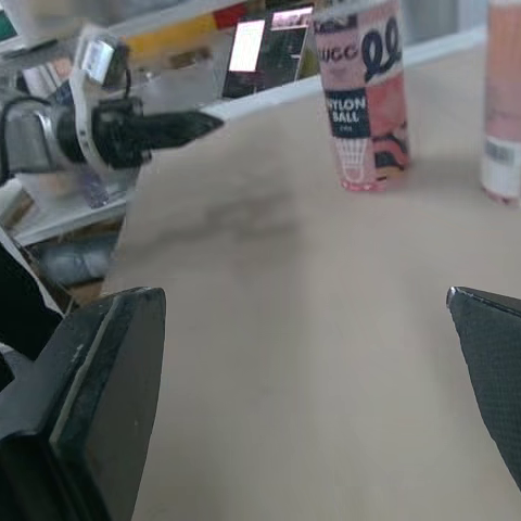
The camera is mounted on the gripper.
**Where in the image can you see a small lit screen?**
(246, 47)

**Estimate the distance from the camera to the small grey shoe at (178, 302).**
Small grey shoe not found

